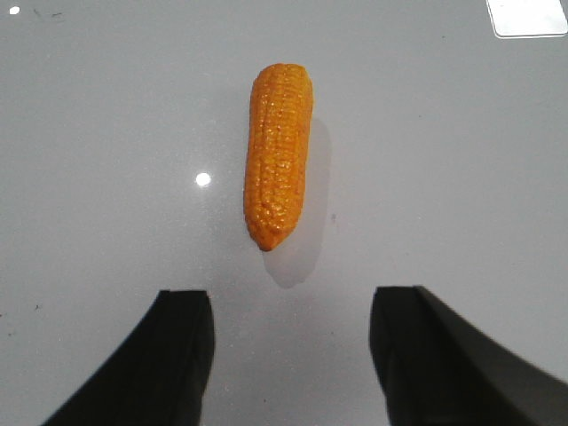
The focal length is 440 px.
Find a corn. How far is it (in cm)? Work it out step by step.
Location: (280, 97)
Opposite edges: (248, 155), (306, 159)
Size in the image = sqrt((306 - 248)^2 + (159 - 155)^2) = 58 px
Physical size ≈ 3.8 cm
Distance from the camera = focal length * physical size / size in the image = 440 * 3.8 / 58 = 28.8 cm
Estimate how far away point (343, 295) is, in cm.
27.3
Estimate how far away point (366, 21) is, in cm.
38.1
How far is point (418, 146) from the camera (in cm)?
31.8
